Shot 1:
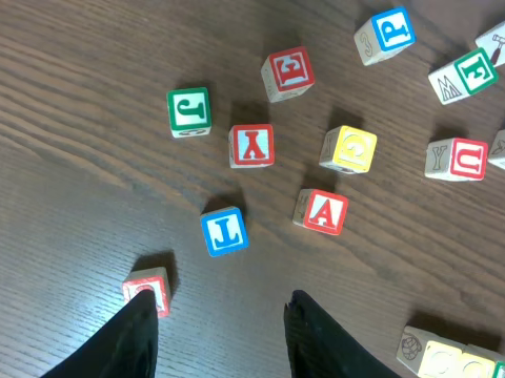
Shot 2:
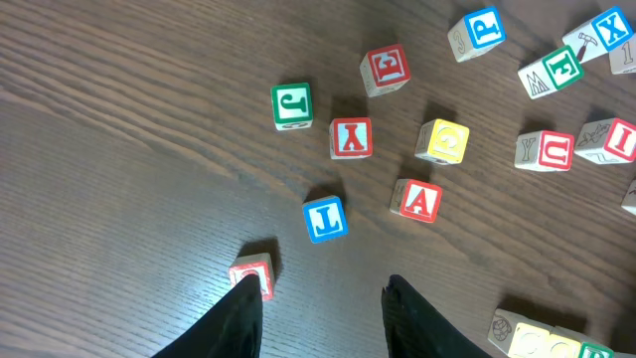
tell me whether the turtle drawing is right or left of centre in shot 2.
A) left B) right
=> B) right
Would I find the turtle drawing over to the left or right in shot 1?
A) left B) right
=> B) right
